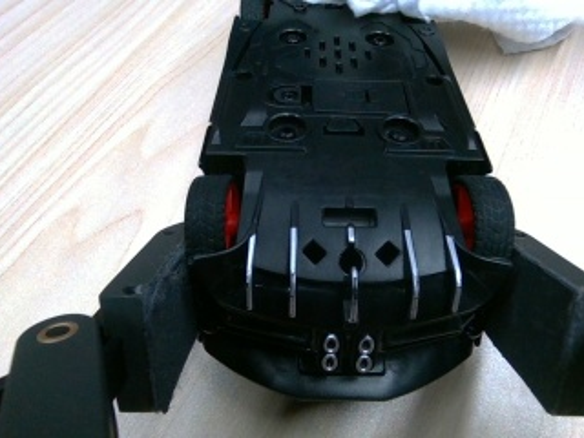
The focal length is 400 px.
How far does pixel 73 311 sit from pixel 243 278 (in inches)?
3.06

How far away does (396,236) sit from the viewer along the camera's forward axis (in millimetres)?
70

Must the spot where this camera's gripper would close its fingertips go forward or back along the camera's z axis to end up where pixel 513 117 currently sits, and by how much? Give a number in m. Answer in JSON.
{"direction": "forward", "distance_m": 0.026}

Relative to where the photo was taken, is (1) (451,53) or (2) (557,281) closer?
(2) (557,281)

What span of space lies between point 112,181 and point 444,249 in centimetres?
11.8

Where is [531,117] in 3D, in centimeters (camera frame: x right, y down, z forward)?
(8.6, -3.6, 13.9)

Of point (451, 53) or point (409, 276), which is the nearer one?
point (409, 276)

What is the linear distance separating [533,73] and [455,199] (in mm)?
104

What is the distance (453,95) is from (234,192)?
5.7cm

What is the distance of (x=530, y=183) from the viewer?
4.99 inches

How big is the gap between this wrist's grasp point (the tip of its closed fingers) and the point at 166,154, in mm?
74

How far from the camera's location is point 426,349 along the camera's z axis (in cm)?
7.8

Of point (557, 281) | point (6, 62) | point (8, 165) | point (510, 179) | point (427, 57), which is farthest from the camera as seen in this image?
point (6, 62)

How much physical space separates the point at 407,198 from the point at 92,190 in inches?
4.48

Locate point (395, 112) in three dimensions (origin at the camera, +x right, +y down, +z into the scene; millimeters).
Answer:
(23, -24, 89)

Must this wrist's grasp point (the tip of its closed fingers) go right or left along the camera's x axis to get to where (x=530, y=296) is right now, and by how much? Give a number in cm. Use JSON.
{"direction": "right", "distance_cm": 3.1}

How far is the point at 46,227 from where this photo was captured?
13.6 centimetres

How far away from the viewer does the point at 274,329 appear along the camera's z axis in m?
0.076

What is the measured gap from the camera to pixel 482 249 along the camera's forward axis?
7.3 centimetres

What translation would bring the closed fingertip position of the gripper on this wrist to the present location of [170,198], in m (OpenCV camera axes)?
(-0.054, -0.015, 0.024)

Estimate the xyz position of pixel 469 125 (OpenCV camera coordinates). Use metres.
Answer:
(0.040, -0.021, 0.087)

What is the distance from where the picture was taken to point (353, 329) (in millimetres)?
71

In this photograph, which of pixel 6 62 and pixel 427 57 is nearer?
pixel 427 57

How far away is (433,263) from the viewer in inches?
2.68

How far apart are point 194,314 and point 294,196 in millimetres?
32

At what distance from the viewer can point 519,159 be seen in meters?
0.131

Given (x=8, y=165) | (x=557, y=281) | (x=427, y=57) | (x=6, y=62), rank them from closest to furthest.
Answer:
(x=557, y=281), (x=427, y=57), (x=8, y=165), (x=6, y=62)
